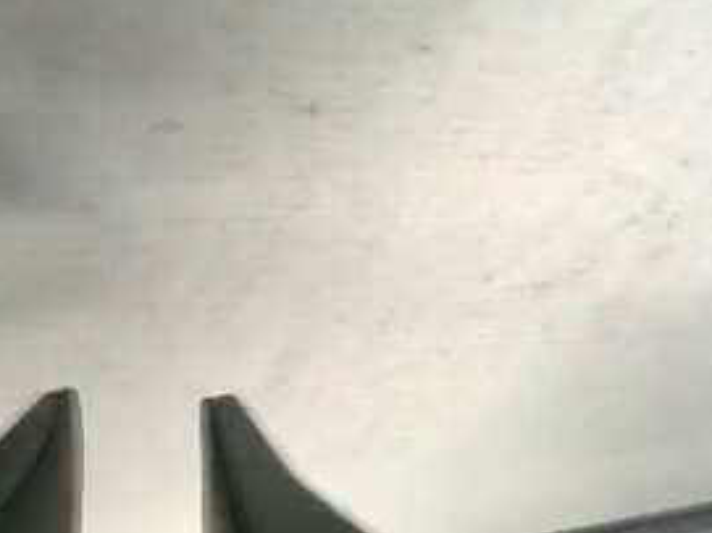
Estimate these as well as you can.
the spot at pixel [240, 455] camera depth (millimeters) = 114
depth of the spot at pixel [124, 361] (millimeters) = 197
the spot at pixel [453, 263] z distance from camera (millimeters) = 216
depth at the spot at pixel [681, 51] (millimeters) = 192
the spot at pixel [216, 248] distance from viewpoint (millimeters) = 182
